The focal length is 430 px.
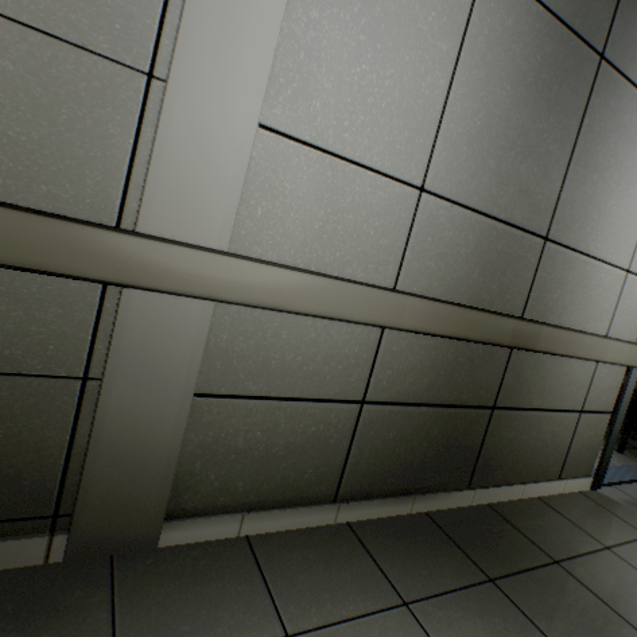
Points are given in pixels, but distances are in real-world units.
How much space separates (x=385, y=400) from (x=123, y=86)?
1608mm

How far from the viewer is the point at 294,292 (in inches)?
65.5

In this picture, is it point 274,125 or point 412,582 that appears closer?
point 274,125

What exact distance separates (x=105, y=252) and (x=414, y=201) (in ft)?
3.95

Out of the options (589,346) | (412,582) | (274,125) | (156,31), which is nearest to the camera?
(156,31)

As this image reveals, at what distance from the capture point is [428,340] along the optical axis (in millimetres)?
2088

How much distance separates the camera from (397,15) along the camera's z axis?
5.17 ft

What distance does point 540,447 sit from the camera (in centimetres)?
275

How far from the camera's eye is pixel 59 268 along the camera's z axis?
1.33m

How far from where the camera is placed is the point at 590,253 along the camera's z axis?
2.46 m

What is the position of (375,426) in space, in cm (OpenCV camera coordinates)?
(28, 51, 209)

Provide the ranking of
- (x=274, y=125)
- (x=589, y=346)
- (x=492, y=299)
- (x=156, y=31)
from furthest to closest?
(x=589, y=346), (x=492, y=299), (x=274, y=125), (x=156, y=31)

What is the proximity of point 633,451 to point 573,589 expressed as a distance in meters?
3.07

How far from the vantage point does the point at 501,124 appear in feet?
6.31

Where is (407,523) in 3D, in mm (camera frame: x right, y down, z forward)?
(463, 1036, 2237)

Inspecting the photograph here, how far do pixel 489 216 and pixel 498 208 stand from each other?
0.24 feet

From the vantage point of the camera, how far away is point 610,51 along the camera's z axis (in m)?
2.10

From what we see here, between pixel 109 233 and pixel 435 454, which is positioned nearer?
pixel 109 233

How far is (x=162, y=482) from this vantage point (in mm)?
1678

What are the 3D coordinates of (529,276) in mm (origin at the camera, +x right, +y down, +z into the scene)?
(1179, -235, 2284)

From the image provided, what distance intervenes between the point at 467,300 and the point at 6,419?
6.19 feet

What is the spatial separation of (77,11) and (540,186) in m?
2.07

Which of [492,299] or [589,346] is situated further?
[589,346]
